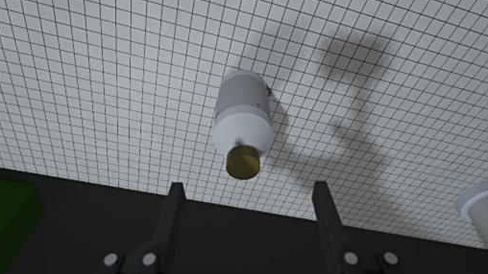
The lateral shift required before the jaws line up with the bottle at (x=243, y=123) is 0.3 centimetres left.
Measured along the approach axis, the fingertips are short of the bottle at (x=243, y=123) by 10.8 centimetres.
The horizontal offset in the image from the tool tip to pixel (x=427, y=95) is 22.7 centimetres right.
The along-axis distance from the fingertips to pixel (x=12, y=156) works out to 20.5 centimetres.
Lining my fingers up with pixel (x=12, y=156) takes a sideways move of 34.4 centimetres left.
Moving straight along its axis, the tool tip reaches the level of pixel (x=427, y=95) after 21.2 centimetres.
